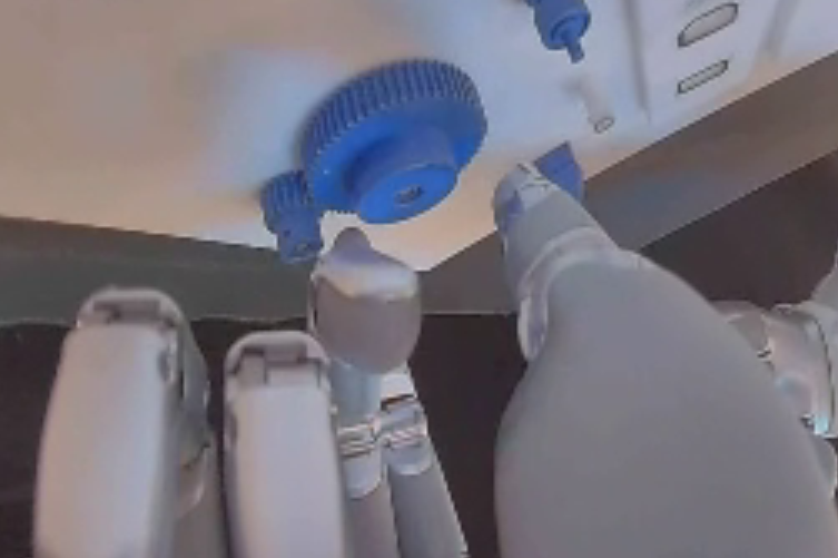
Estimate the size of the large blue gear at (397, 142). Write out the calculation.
Actual size ~ 5.6 cm
Edges: (306, 168), (486, 117)
Size in the image = sqrt((486 - 306)**2 + (168 - 117)**2) = 187 px
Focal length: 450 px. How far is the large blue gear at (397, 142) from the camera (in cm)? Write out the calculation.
Distance = focal length * actual size / size in the image = 450 * 5.6 / 187 = 13.5 cm
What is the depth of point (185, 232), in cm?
14.3
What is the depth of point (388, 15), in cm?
10.0
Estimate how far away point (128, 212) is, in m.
0.117
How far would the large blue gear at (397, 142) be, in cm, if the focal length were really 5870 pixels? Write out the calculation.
Distance = focal length * actual size / size in the image = 5870 * 5.6 / 187 = 175.8 cm
